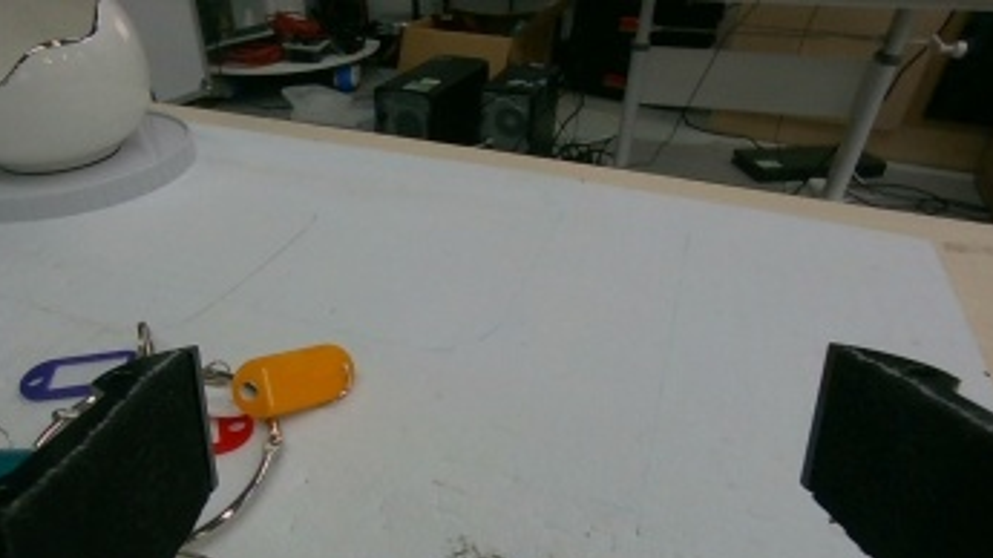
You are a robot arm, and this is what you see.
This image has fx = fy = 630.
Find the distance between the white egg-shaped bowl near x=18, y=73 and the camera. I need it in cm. 32.9
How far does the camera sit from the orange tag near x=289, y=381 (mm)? 226
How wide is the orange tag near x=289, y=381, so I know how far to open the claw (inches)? 0.9
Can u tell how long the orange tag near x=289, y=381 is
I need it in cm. 4.4
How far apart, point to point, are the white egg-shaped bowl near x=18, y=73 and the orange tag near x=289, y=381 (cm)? 25.3
